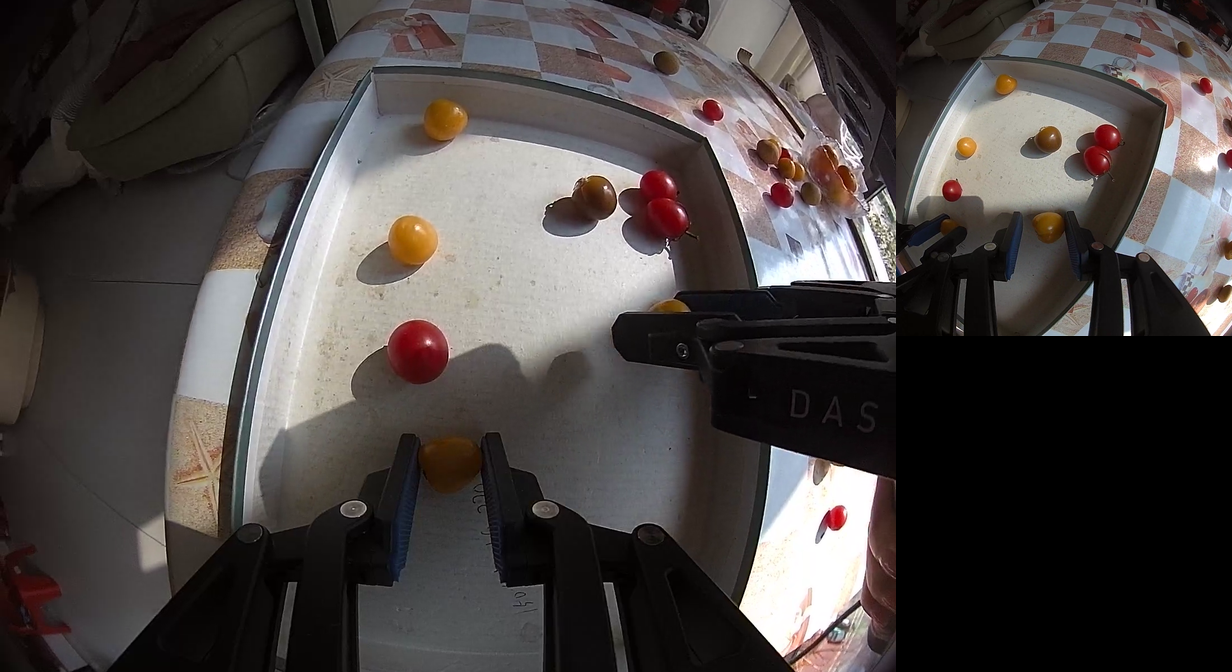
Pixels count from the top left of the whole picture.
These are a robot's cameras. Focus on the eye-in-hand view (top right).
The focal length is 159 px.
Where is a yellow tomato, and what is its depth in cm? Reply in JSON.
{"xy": [1049, 227], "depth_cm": 10.7}
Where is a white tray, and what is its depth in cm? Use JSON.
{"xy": [1073, 78], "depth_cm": 12.7}
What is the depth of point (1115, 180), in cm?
12.3
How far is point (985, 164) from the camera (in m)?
0.156
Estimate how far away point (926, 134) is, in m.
1.063
